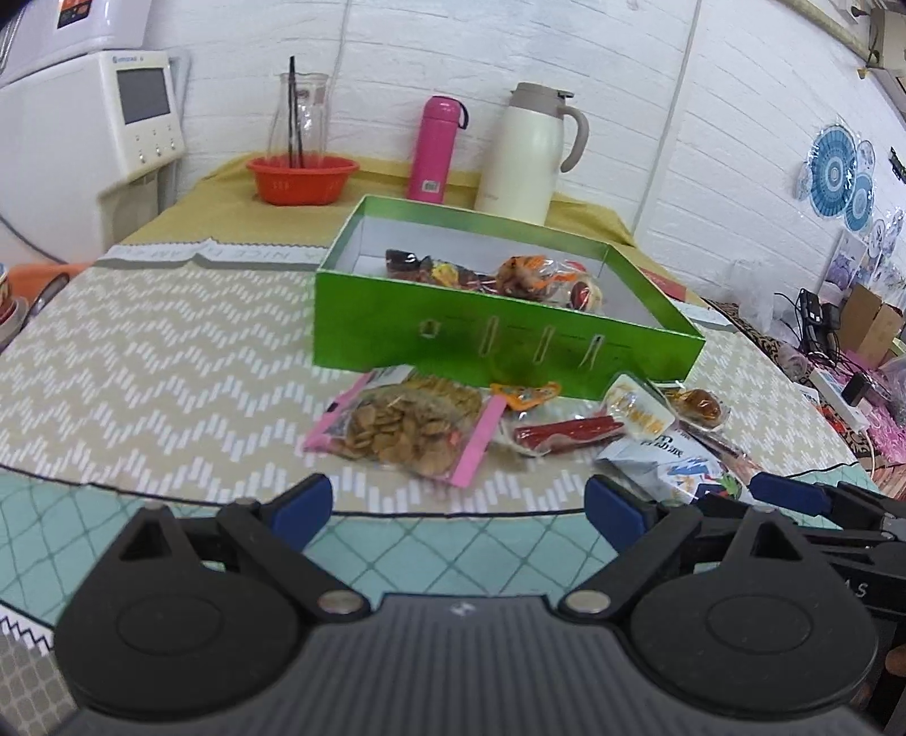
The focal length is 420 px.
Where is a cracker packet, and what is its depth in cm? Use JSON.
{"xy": [426, 425], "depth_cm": 21.1}
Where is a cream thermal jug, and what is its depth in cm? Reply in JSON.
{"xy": [524, 165], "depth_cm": 63.0}
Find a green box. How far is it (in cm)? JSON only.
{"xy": [372, 320], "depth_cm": 25.1}
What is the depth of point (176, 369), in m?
0.23
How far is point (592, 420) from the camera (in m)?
0.27
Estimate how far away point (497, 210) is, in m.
0.68
